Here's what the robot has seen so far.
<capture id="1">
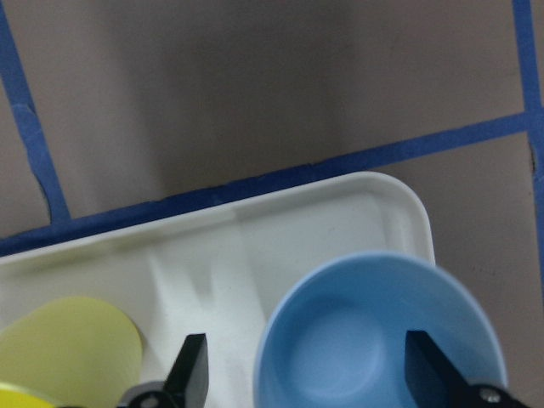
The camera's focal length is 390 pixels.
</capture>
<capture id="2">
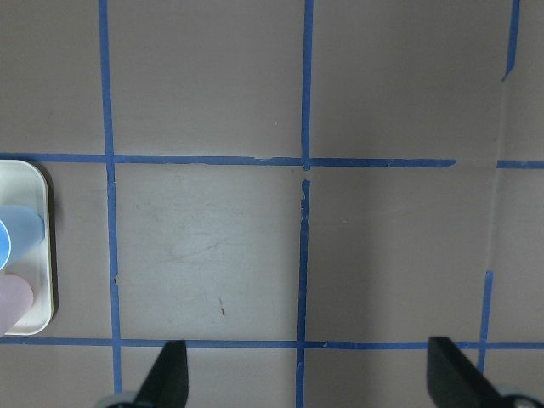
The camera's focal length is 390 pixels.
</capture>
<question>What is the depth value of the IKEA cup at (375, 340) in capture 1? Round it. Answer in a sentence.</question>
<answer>Along the camera's viewing axis, the IKEA cup at (375, 340) in capture 1 is 19 cm out.</answer>
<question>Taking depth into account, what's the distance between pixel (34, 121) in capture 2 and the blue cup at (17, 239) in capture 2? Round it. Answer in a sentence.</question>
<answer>The vector from pixel (34, 121) in capture 2 to the blue cup at (17, 239) in capture 2 has a length of 15 cm.</answer>
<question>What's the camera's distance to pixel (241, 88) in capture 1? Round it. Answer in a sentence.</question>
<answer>Pixel (241, 88) in capture 1 appears at a camera distance of 18 cm.</answer>
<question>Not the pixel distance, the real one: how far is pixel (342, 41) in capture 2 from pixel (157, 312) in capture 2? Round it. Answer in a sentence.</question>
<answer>Pixel (157, 312) in capture 2 lies at a distance from pixel (342, 41) in capture 2 of about 41 cm.</answer>
